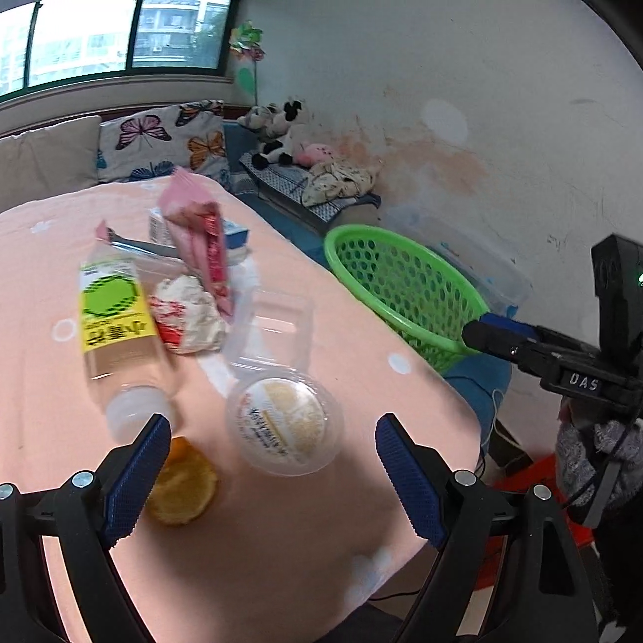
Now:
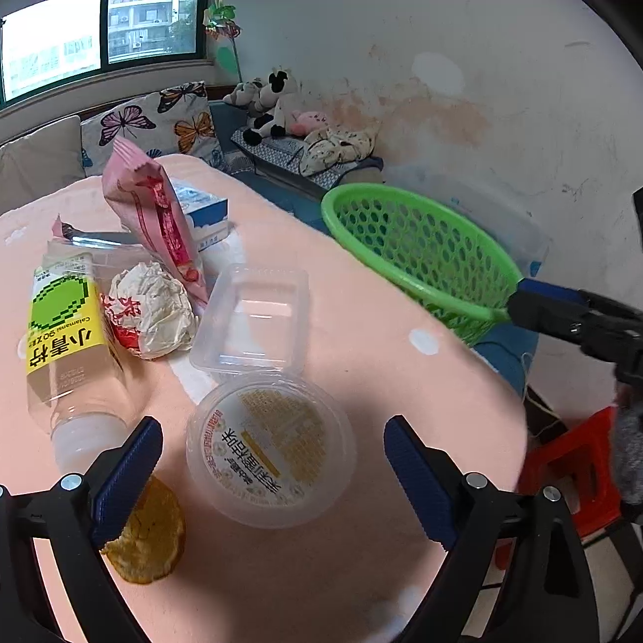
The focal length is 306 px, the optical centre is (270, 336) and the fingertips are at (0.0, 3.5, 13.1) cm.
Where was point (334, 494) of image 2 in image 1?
[327, 461]
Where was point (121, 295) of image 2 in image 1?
[168, 299]
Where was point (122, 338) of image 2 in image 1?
[162, 333]
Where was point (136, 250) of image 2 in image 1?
[174, 263]
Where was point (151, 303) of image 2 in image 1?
[193, 309]
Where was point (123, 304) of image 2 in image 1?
[172, 306]
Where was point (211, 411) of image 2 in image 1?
[242, 392]
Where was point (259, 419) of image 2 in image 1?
[275, 403]
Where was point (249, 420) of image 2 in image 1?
[268, 403]
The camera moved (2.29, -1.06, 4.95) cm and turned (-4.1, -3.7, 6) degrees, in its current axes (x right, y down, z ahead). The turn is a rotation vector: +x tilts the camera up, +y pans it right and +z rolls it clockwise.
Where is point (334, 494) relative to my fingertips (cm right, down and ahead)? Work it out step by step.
Match in image 1: (327, 461)
Lens distortion: too large to triangulate
Depth by eye ≈ 11.1 cm
Right of the camera ≈ 2.6 cm
Down from the camera ≈ 6.4 cm
Offset = (right, down, depth) - fingertips = (2.6, 6.4, 11.1) - (0.0, 3.5, 13.1) = (2.6, 2.9, -2.0) cm
Between the fingers? no
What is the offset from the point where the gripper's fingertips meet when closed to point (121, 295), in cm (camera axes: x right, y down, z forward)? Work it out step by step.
Match in image 1: (168, 299)
Lens distortion: too large to triangulate
Depth by eye ≈ 15.7 cm
Right of the camera ≈ -8.4 cm
Down from the camera ≈ -2.4 cm
Offset = (right, down, depth) - fingertips = (-8.4, -2.4, 15.7) - (0.0, 3.5, 13.1) = (-8.4, -5.9, 2.6) cm
Between the fingers? no
